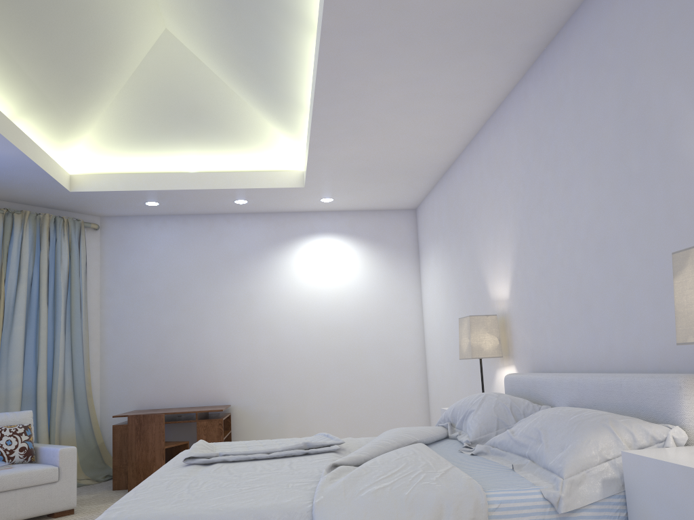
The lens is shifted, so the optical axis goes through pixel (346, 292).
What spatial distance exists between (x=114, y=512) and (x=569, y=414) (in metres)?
1.54

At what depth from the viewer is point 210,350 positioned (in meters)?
5.86

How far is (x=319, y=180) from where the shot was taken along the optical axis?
514 cm

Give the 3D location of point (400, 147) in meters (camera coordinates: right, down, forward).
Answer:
(0.40, -1.08, 4.47)

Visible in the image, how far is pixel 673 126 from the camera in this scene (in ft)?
7.07

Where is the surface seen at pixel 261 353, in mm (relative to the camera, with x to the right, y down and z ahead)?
(-838, 607, 5910)

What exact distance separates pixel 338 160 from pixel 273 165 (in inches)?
37.1

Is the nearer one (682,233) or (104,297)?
(682,233)

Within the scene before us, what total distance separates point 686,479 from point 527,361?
2017mm

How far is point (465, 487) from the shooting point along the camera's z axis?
5.94 feet

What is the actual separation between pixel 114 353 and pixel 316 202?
7.98ft

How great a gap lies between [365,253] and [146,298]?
2.21 m

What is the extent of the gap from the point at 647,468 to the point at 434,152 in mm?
3319

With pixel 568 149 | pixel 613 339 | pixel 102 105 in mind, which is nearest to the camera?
pixel 613 339

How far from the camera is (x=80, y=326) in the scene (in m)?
5.51

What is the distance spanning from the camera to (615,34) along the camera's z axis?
250 cm

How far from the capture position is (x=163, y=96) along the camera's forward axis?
15.6 ft

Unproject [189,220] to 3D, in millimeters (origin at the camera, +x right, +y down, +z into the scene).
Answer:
(-1578, -720, 6009)

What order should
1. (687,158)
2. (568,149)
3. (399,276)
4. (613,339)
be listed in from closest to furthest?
1. (687,158)
2. (613,339)
3. (568,149)
4. (399,276)

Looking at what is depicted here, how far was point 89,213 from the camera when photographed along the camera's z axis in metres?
5.79

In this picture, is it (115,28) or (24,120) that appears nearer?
(115,28)

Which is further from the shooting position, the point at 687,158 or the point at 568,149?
the point at 568,149

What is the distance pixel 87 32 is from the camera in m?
3.89
